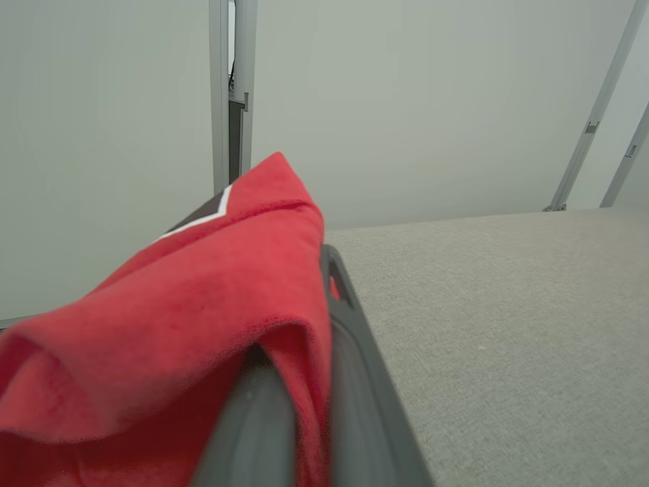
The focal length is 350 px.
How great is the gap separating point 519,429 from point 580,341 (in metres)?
0.122

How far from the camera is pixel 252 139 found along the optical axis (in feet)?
2.165

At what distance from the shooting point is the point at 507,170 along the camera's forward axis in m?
1.000

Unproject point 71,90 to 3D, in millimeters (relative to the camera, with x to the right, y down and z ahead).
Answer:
(-387, -233, 503)

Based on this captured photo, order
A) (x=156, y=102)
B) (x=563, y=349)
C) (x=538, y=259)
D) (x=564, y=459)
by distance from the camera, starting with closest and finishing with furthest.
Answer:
(x=564, y=459)
(x=563, y=349)
(x=538, y=259)
(x=156, y=102)

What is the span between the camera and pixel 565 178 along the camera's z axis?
44.26 inches

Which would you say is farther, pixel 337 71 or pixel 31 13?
pixel 337 71

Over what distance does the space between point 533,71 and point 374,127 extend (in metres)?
0.462

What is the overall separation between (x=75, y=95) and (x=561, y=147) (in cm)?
123.3

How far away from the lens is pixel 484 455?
20.8 centimetres

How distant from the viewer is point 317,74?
64.9cm

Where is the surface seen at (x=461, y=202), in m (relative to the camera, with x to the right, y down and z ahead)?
(0.385, -0.117, 0.989)

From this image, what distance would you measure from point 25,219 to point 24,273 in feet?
0.360

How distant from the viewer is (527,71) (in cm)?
84.5

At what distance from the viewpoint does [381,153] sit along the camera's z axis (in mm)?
797

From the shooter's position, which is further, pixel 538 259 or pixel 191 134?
pixel 191 134

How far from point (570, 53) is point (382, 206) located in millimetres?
629

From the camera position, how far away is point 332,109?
2.286 feet

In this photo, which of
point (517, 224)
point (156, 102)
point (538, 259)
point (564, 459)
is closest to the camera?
point (564, 459)

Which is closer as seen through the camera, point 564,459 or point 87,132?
point 564,459

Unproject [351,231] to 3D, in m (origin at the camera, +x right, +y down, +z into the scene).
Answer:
(0.035, -0.016, 0.469)

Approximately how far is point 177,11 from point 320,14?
0.782 ft

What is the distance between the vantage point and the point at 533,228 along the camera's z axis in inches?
19.43
